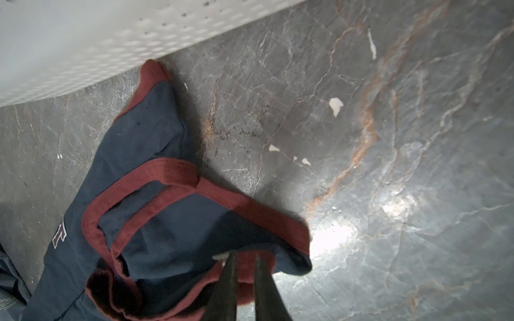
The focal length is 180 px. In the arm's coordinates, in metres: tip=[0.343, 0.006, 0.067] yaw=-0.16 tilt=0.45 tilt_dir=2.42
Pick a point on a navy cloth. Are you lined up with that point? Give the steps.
Navy cloth: pixel (166, 260)
Where the gripper would land: (272, 211)
Offset right in the image ≈ -0.099 m
Offset up in the image ≈ -0.059 m
Image right, in the arm's axes = (cos(yaw), sin(yaw)) = (cos(-0.16), sin(-0.16)) = (0.987, -0.159)
Image up, in the arm's axes = (-sin(yaw), cos(yaw)) = (0.159, 0.987)
Move = offset right * image right + offset up * image up = -0.099 * (0.987, -0.159) + (-0.059) * (0.159, 0.987) = (-0.107, -0.042) m
Goal = tip + move = (0.343, 0.006) + (-0.107, -0.042) = (0.236, -0.036) m
Length of the move = sqrt((-0.107)^2 + (-0.042)^2) = 0.115 m
Lined up (within 0.02 m)? 0.115 >= 0.02, so no
